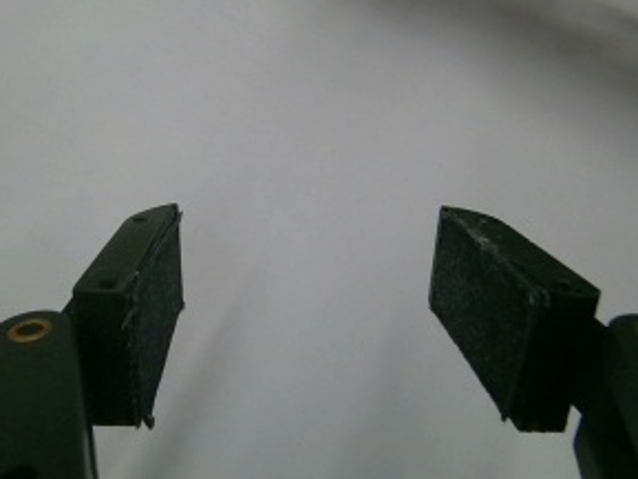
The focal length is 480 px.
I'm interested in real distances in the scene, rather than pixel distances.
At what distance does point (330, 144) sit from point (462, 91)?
8.9cm

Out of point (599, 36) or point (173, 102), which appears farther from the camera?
point (599, 36)

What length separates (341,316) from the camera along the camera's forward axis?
18.3 cm

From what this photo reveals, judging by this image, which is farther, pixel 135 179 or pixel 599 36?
pixel 599 36

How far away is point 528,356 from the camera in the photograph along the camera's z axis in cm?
7.9

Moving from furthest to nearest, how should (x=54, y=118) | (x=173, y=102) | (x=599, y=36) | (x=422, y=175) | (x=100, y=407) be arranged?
(x=599, y=36)
(x=422, y=175)
(x=173, y=102)
(x=54, y=118)
(x=100, y=407)

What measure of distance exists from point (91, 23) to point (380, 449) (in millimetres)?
213

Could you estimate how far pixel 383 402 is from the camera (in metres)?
0.175

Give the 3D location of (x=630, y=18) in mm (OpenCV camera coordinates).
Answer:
(199, -143, 333)

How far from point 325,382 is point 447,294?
79 millimetres

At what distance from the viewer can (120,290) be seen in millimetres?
69

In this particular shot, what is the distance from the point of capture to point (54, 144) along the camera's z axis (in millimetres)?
174

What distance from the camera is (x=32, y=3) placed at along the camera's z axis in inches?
7.83

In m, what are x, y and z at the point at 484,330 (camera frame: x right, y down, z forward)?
(0.030, 0.016, 0.092)

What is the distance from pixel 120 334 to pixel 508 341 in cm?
6.3

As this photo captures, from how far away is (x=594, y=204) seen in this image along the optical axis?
0.254 m

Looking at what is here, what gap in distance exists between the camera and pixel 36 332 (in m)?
0.066

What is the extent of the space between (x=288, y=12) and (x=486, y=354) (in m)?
0.214

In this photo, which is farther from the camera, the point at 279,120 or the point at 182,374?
the point at 279,120

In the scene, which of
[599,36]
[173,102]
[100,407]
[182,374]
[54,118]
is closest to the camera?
[100,407]

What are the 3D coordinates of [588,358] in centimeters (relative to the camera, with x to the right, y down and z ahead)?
(4.1, 1.8, 7.9)

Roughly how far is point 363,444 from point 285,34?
19.1 centimetres

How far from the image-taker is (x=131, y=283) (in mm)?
71
